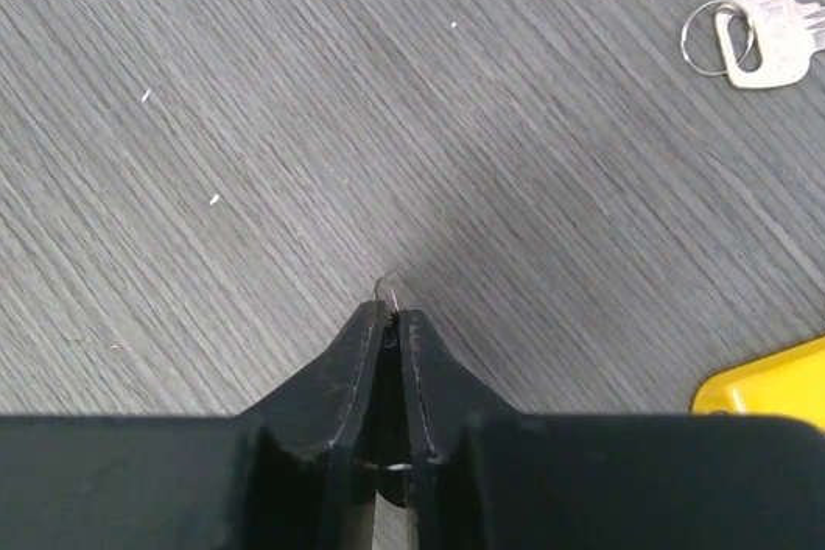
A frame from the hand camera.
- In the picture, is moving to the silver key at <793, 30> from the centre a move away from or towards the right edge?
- Towards.
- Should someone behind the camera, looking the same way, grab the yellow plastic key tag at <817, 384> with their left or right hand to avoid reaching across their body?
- Right.
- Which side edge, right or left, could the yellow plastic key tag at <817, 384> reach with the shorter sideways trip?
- Right.
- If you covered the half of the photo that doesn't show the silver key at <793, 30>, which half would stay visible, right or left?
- Right.
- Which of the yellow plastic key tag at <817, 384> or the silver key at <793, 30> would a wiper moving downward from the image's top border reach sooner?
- The silver key.
